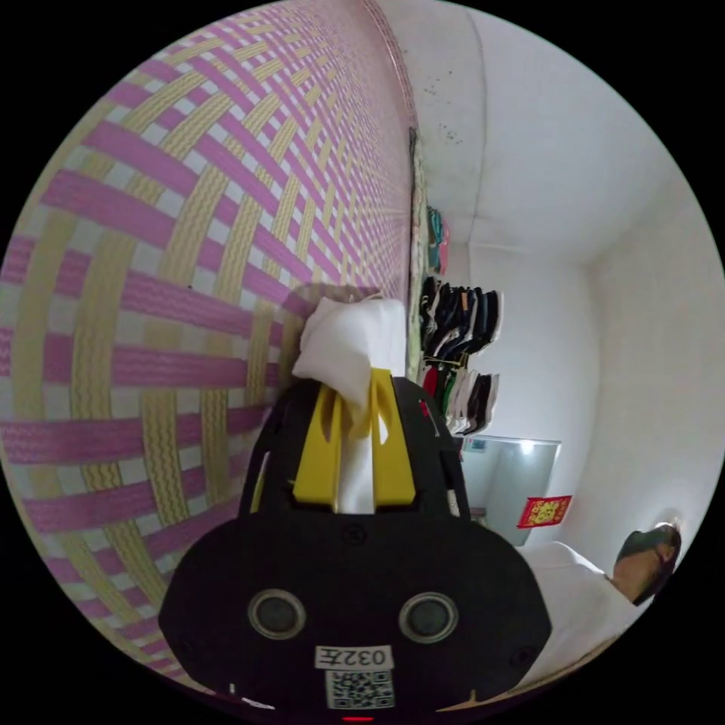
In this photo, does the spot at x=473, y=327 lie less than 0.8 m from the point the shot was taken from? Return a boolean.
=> False
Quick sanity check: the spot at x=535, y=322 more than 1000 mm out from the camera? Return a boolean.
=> True
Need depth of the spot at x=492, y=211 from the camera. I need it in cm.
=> The camera is separated from the spot at x=492, y=211 by 168.0 cm.
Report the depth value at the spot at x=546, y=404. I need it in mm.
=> The spot at x=546, y=404 appears at a camera distance of 2015 mm.
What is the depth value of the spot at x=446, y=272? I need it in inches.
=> Measured from the camera, the spot at x=446, y=272 is 94.4 in away.
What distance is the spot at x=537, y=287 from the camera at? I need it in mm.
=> From where the picture was taken, the spot at x=537, y=287 is about 2068 mm away.
